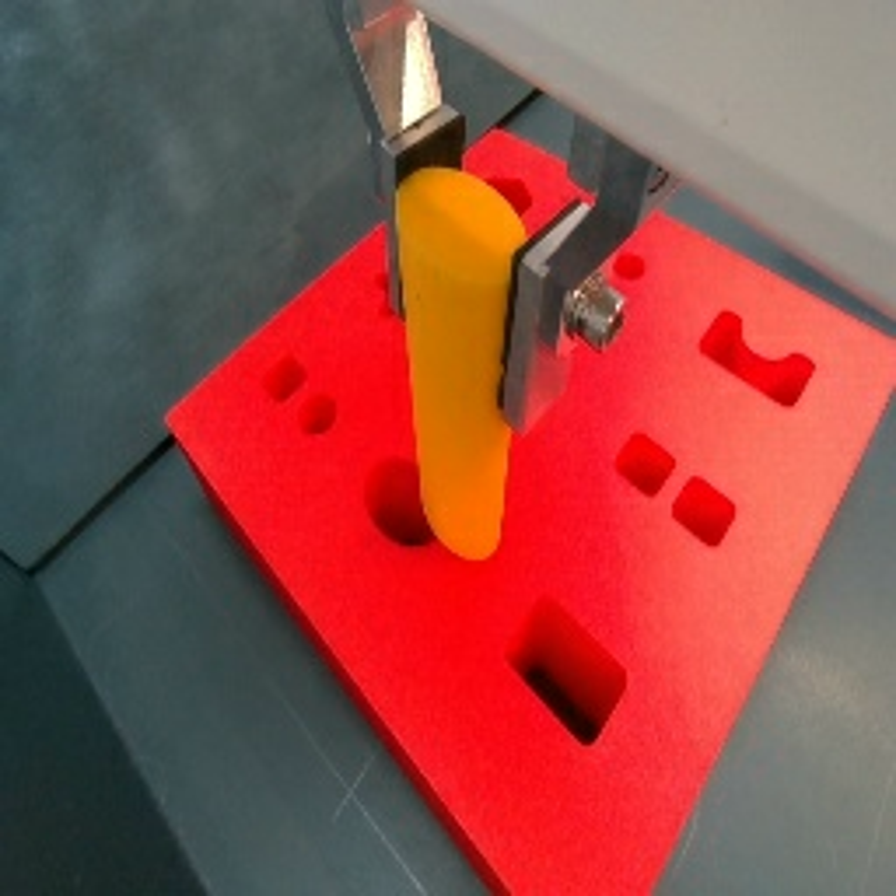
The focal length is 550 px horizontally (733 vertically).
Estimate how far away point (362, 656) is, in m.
0.187
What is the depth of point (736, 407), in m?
0.221
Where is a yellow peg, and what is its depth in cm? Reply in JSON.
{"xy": [460, 239], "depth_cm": 11.8}
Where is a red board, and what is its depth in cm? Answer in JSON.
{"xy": [565, 701], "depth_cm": 22.1}
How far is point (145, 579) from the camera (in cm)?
26.6
